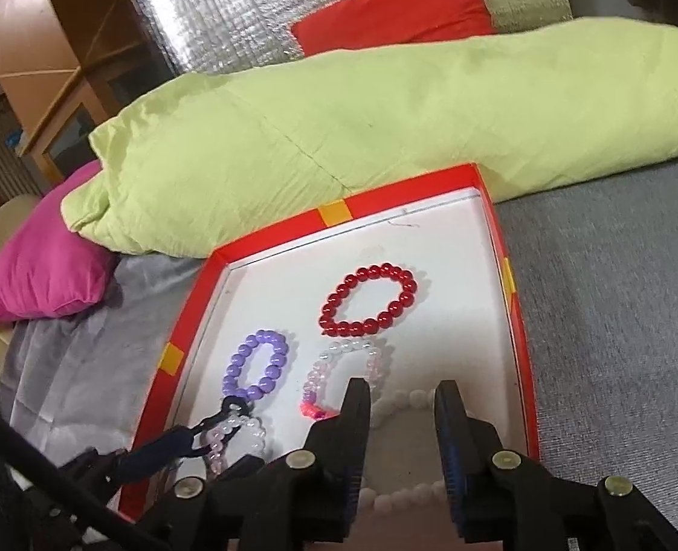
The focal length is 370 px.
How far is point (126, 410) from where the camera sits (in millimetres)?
315

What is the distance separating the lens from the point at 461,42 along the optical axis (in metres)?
0.298

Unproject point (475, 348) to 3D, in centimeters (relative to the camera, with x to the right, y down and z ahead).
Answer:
(7.1, 3.9, 18.3)

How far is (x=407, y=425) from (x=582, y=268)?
0.466ft

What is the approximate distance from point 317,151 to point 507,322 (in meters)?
0.209

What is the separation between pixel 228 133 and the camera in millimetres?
327

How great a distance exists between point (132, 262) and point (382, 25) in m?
0.646

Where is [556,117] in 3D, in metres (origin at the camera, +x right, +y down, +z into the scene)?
(0.154, -0.120, 0.221)

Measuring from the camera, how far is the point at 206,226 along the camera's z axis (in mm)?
373

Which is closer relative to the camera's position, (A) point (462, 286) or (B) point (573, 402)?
(B) point (573, 402)

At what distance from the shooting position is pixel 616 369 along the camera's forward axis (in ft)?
0.462

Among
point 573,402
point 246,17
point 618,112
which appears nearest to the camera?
point 573,402

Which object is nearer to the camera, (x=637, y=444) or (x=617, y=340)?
(x=637, y=444)

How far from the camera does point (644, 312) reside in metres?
0.151

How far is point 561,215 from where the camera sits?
0.232 m

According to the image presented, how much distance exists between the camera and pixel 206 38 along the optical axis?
782 millimetres

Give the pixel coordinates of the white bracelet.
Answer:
(404, 498)

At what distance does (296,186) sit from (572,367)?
26.0 centimetres
